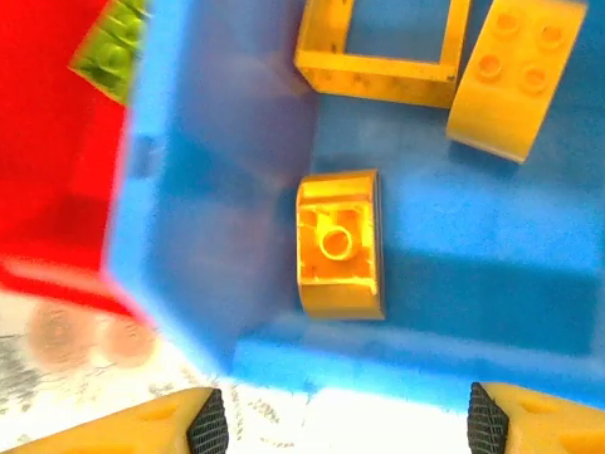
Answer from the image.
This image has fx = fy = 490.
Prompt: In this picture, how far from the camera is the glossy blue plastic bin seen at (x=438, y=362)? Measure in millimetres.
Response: 163 mm.

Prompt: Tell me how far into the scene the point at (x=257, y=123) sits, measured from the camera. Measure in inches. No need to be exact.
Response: 7 in.

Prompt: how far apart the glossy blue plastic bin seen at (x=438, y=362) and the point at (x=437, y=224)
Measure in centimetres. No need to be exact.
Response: 7 cm.

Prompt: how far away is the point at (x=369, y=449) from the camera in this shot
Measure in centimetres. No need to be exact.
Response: 21 cm.

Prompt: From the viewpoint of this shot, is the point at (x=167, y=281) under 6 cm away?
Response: No.

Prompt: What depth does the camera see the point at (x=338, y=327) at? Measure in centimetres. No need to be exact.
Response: 20 cm.

